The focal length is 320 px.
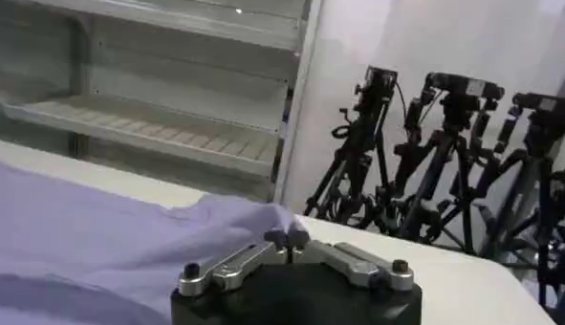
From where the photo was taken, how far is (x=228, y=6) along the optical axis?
120.2cm

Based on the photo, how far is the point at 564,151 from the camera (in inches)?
54.25

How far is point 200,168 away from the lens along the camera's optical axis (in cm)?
134.7

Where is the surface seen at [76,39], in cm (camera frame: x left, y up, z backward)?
(82.9, 49.4, -126.1)

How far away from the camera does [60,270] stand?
0.333 meters

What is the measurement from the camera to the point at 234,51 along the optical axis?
122.6 cm

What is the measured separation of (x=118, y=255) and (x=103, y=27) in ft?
4.030

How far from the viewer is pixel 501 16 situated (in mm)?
1282

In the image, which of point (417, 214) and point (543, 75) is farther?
point (543, 75)

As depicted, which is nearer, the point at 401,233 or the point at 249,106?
the point at 401,233

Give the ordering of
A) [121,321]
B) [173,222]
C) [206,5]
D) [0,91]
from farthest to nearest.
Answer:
[206,5], [0,91], [173,222], [121,321]

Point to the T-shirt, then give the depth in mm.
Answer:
[83, 227], 411 mm

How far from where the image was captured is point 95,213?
443 mm

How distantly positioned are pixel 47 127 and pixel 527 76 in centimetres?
196.4

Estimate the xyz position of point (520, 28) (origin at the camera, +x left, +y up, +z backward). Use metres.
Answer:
(-0.959, 0.541, -1.289)

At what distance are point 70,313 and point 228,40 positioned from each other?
3.643ft

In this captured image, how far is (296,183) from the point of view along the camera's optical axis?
1.371 m

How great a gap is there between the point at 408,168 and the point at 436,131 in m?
0.158
